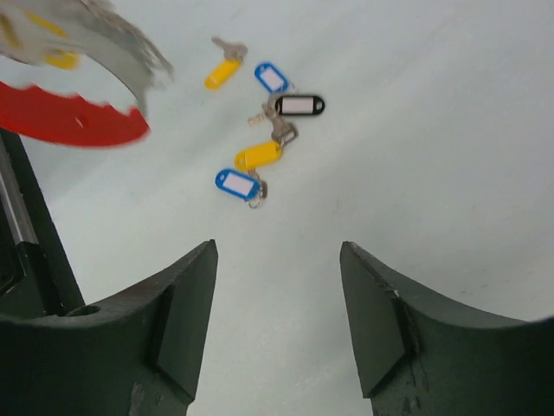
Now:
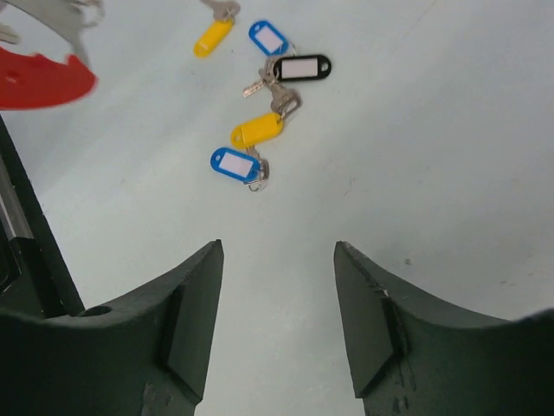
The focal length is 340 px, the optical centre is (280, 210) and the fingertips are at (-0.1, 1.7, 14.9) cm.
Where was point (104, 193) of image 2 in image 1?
[113, 204]
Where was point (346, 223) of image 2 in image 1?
[334, 238]
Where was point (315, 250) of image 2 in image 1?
[308, 260]
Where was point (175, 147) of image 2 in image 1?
[183, 166]
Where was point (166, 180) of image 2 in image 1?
[173, 195]
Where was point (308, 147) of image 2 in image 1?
[302, 172]
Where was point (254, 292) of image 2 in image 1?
[249, 297]
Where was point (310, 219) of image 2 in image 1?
[302, 234]
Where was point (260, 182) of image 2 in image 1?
[259, 200]
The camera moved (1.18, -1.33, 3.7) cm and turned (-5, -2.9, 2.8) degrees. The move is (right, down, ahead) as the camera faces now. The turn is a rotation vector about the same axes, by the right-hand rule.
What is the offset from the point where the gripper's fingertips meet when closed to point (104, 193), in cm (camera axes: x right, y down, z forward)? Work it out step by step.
Match in image 1: (113, 204)
Lens distortion: small
Without the rotation = (113, 204) rotated by (5, 2.9, -2.8) degrees = (132, 182)
Shift in x = 132 - 104 = 28 px
Pixels from centre = 132 - 280 = -148 px
Depth = (focal length * move right - pixels from centre * move ahead) / shift = (340 * 1.18 - (-148) * 3.7) / 28 = (401.2 - (-547.6)) / 28 = 948.8 / 28 = 33.9 cm
Right of the camera ≈ -17.8 cm
Down from the camera ≈ -1.7 cm
Offset = (right, down, depth) - fingertips = (-17.8, -1.7, 33.9) - (-0.1, 1.7, 14.9) = (-17.7, -3.4, 19.0) cm
Would closing now pinch that exact spot? no
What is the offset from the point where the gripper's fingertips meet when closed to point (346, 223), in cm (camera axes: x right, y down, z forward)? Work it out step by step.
Match in image 1: (334, 238)
Lens distortion: small
Without the rotation = (334, 238) rotated by (5, 2.9, -2.8) degrees = (352, 205)
Shift in y = 205 - 223 = -18 px
Pixels from centre = 205 - 210 = -5 px
Depth = (focal length * move down - pixels from centre * move ahead) / shift = (340 * (-1.33) - (-5) * 3.7) / (-18) = (-452.2 - (-18.5)) / (-18) = -433.7 / (-18) = 24.1 cm
Right of the camera = (x - centre x) * depth / focal length = (346 - 280) * 24.1 / 340 = 4.7 cm
Down from the camera = (y - centre y) * depth / focal length = (223 - 210) * 24.1 / 340 = 0.9 cm
Offset = (right, down, depth) - fingertips = (4.7, 0.9, 24.1) - (-0.1, 1.7, 14.9) = (4.8, -0.8, 9.2) cm
Would closing now pinch that exact spot? no
